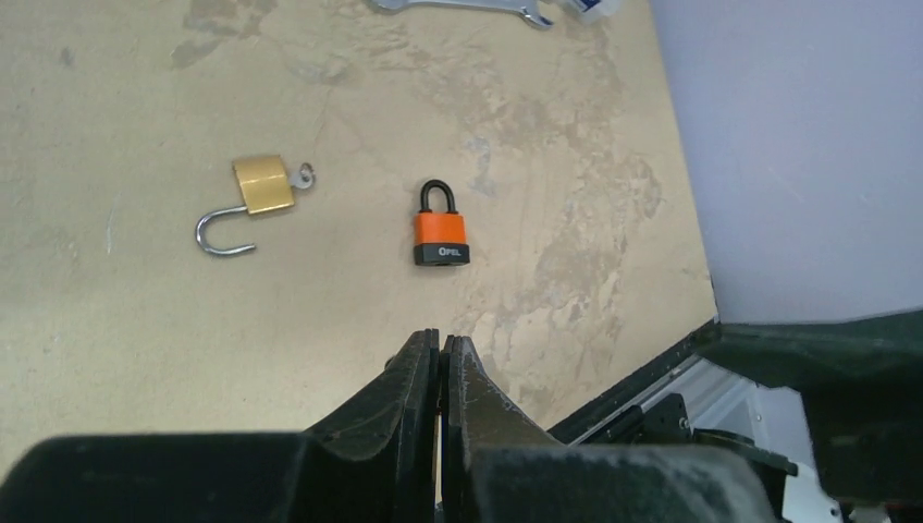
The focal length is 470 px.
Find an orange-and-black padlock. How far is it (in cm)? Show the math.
Pixel: (440, 250)
Endpoints: (415, 222), (463, 222)
Size in the image = 463 - 415 = 48 px
Physical size: about 4.2 cm
Distance = focal length * physical size / size in the image = 470 * 4.2 / 48 = 41.1 cm
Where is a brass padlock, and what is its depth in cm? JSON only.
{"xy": [263, 180], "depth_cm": 31.2}
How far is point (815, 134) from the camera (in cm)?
55.4
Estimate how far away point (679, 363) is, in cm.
59.7
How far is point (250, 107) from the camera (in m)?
0.324
